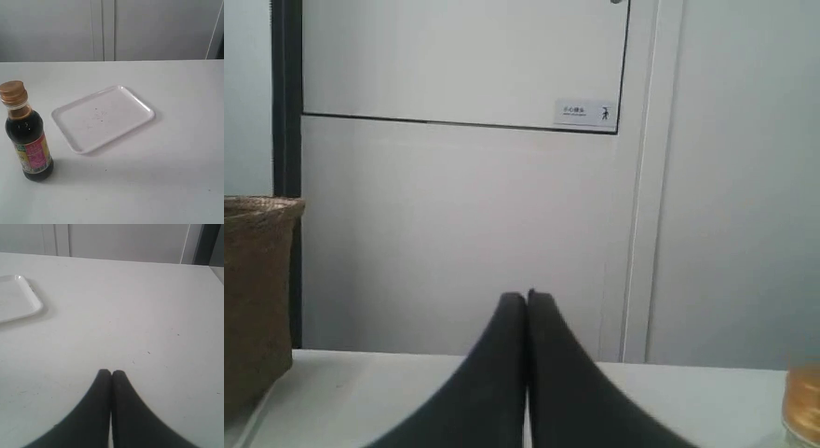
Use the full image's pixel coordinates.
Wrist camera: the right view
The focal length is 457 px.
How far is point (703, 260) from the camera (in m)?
1.16
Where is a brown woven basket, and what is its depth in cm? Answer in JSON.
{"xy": [251, 298], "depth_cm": 54.1}
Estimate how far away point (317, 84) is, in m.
1.13
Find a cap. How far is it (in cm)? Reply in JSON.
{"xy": [805, 404], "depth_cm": 41.5}
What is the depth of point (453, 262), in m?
1.18
